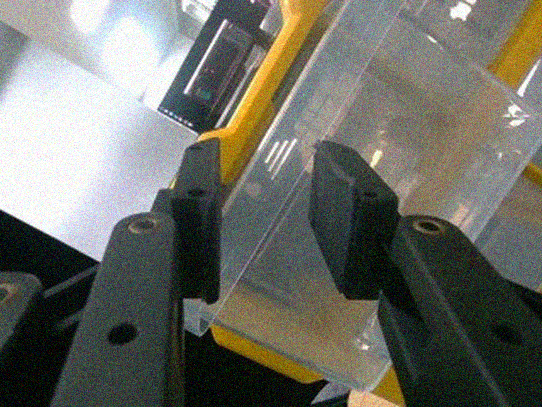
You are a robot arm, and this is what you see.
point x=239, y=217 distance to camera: 5 inches
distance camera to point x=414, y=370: 3 inches
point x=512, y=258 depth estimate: 8 inches
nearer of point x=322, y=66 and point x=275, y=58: point x=322, y=66
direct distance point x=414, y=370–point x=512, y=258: 6 inches
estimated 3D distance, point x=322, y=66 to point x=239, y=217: 2 inches
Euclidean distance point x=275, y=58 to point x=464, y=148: 4 inches
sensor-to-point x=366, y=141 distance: 6 inches
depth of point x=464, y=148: 7 inches
